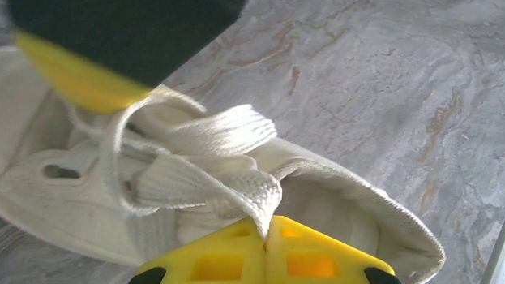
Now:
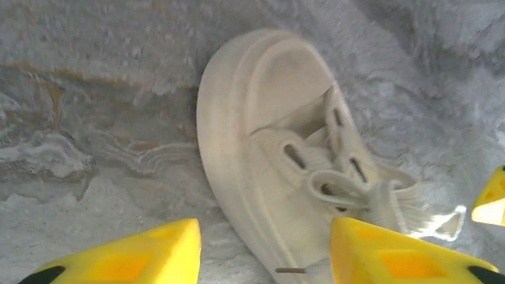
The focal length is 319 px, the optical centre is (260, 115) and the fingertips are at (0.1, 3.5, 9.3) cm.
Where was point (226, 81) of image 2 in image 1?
out of view
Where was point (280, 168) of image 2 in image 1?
[58, 193]
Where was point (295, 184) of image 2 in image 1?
[85, 197]
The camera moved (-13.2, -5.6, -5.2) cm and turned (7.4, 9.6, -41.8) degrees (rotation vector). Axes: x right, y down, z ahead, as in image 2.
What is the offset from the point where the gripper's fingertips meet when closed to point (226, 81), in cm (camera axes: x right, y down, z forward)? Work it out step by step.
Match in image 1: out of view, so can't triangulate
Depth by eye ≈ 17.7 cm
Right of the camera = (x - centre x) × depth / focal length = (226 - 260) × 17.7 / 319 = -1.9 cm
Down from the camera = (y - centre y) × depth / focal length = (81 - 115) × 17.7 / 319 = -1.9 cm
Offset = (right, down, depth) - fingertips = (-1.9, -1.9, 17.7) - (0.1, 3.5, 9.3) = (-2.0, -5.4, 8.4) cm
Between the fingers? no
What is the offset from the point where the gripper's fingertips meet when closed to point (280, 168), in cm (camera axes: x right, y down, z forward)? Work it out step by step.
Match in image 1: (58, 193)
Lens distortion: small
With the camera's turn undone = (58, 193) rotated by (-7.4, -9.6, 41.8) degrees = (-41, 47)
Disparity in x = -41 - 280 = -321 px
Pixels from centre = -41 - 260 = -301 px
Depth = (focal length × move right - pixels from centre × move ahead) / disparity = (319 × (-13.2) - (-301) × (-5.2)) / (-321) = (-4210.8 - 1565.2) / (-321) = -5776 / (-321) = 18.0 cm
Right of the camera = (x - centre x) × depth / focal length = (280 - 260) × 18.0 / 319 = 1.1 cm
Down from the camera = (y - centre y) × depth / focal length = (168 - 115) × 18.0 / 319 = 3.0 cm
Offset = (right, down, depth) - fingertips = (1.1, 3.0, 18.0) - (0.1, 3.5, 9.3) = (1.0, -0.5, 8.7) cm
Between the fingers? no
